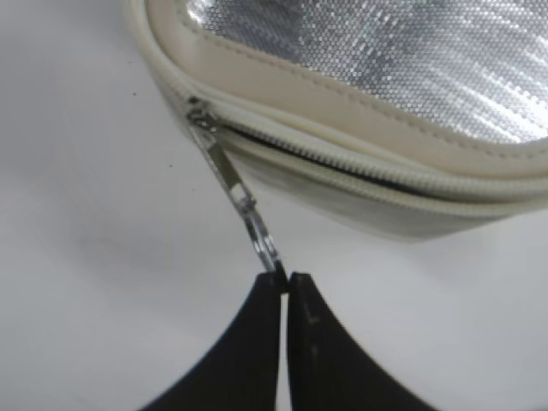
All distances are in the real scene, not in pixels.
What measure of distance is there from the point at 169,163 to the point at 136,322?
9.2 centimetres

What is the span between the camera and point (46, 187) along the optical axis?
251 mm

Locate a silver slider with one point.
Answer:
[199,115]

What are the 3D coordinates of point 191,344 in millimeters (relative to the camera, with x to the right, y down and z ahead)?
(-46, 85, 236)

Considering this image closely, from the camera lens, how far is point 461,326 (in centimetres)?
23.0

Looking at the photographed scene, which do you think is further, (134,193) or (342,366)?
(134,193)

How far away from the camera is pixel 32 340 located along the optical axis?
0.792 feet

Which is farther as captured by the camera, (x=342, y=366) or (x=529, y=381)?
(x=529, y=381)

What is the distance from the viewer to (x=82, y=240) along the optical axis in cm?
24.6

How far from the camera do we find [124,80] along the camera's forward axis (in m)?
0.26

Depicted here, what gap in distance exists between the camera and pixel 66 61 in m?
0.26

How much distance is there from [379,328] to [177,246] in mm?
122

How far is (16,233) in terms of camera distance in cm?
24.9

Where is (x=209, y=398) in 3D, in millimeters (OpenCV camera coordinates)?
(-10, 31, 64)

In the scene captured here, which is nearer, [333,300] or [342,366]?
[342,366]

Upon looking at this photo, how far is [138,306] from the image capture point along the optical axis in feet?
0.79

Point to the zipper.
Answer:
[360, 167]

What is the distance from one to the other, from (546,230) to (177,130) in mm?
215
